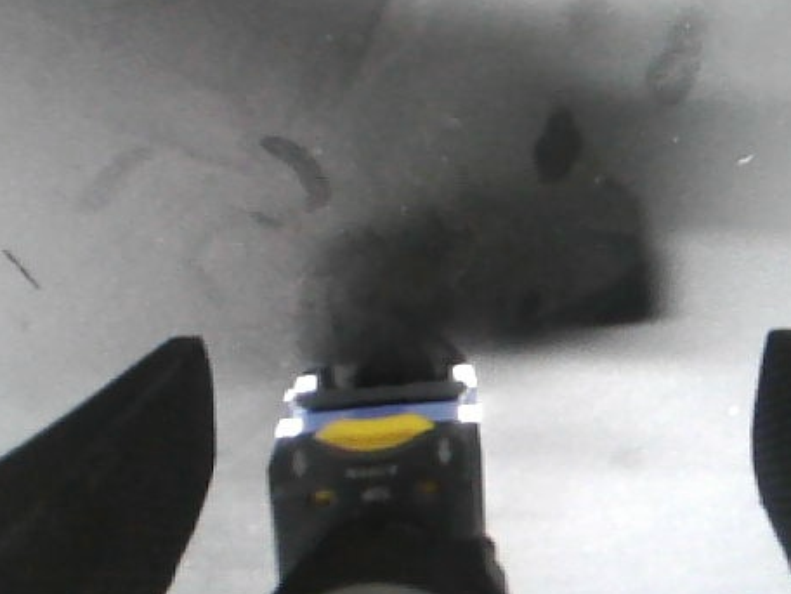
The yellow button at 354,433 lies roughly 2 centimeters from the fingertips.
